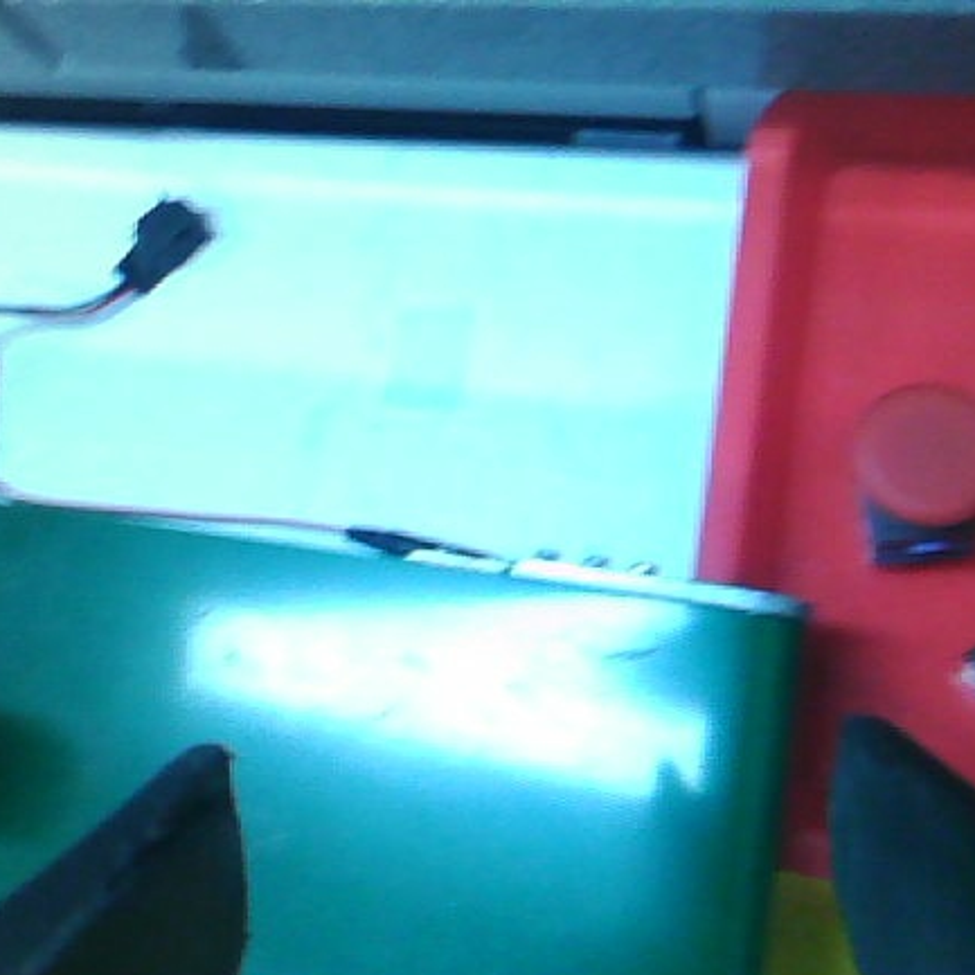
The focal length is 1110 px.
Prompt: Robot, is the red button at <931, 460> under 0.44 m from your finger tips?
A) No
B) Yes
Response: B

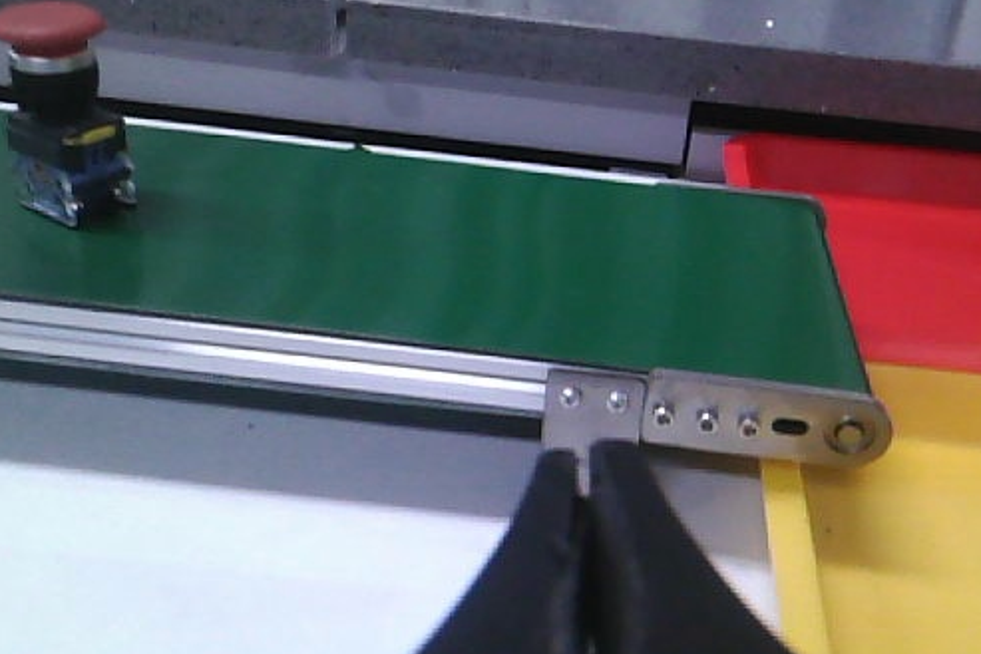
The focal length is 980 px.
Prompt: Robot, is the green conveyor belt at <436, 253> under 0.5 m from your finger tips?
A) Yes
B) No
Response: A

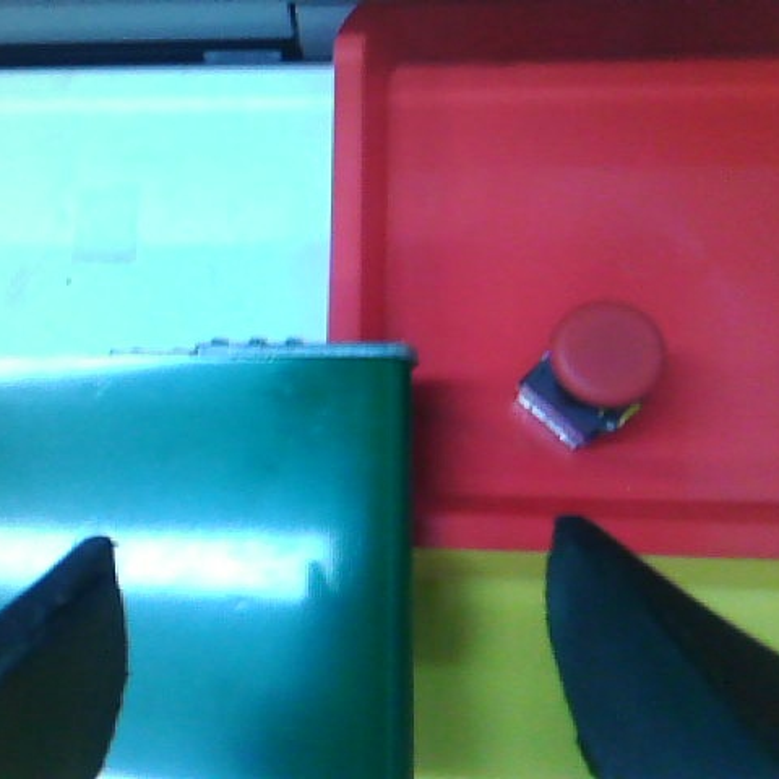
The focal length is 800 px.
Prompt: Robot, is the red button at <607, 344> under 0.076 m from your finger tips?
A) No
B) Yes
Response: A

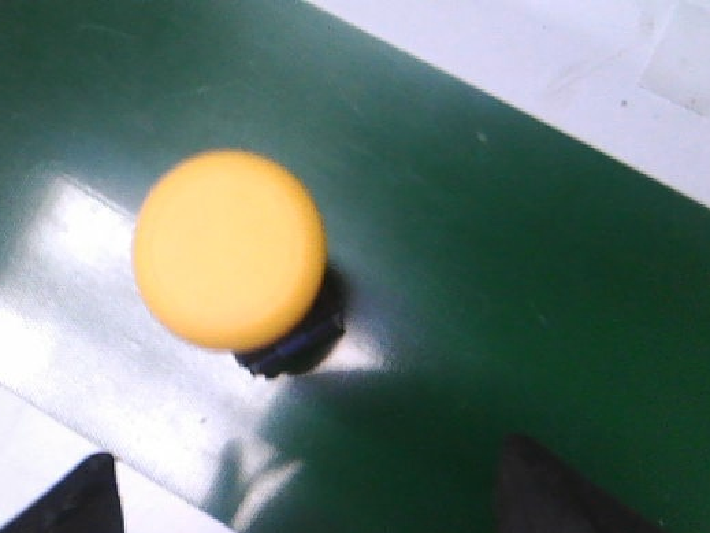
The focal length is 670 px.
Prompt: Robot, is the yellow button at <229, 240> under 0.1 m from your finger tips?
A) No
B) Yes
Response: B

